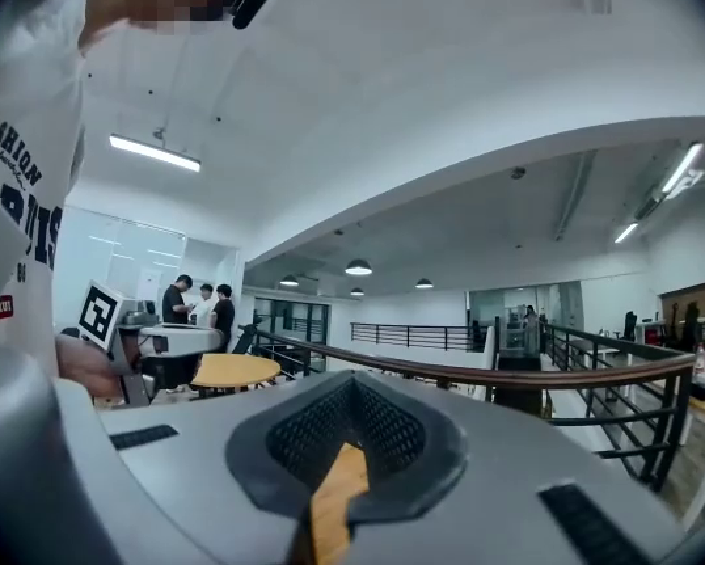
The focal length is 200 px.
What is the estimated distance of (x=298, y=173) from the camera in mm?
2615

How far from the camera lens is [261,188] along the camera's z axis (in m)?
3.580

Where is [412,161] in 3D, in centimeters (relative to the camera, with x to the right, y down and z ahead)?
(42.2, -85.8, 124.5)

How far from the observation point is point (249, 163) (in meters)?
2.918

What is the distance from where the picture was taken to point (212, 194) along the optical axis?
2.980m

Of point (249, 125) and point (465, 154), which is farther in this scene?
point (249, 125)

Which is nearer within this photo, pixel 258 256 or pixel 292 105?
pixel 292 105

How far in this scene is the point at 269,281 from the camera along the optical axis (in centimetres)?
640.2

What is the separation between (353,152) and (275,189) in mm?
1980

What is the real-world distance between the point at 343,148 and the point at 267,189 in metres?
2.239

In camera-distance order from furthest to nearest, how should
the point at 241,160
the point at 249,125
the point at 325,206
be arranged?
the point at 241,160
the point at 249,125
the point at 325,206

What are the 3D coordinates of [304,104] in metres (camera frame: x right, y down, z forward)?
(-0.616, -2.244, 1.954)

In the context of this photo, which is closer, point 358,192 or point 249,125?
point 358,192

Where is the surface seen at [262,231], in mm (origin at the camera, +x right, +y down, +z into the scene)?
(-1523, -860, 3147)

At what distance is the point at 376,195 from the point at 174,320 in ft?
9.555

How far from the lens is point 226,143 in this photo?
2434 mm

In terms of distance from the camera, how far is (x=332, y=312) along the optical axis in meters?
8.277

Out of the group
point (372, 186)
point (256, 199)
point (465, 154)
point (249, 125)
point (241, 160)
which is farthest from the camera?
point (256, 199)

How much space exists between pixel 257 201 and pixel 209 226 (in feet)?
3.429

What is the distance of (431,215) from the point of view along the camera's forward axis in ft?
13.540

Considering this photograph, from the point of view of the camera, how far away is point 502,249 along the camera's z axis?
5101 millimetres

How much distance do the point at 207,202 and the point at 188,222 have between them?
19.61 inches

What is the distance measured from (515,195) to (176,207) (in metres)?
6.193
